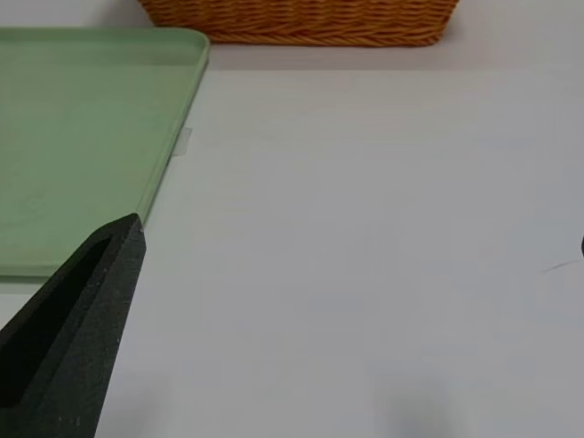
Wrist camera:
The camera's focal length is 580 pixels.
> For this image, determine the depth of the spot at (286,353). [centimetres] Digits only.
22.9
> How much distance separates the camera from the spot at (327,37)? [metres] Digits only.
0.456
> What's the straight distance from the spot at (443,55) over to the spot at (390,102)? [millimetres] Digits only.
89
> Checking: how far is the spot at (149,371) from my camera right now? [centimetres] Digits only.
22.4
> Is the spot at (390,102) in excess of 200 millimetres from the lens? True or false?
True.
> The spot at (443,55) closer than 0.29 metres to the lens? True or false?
False.
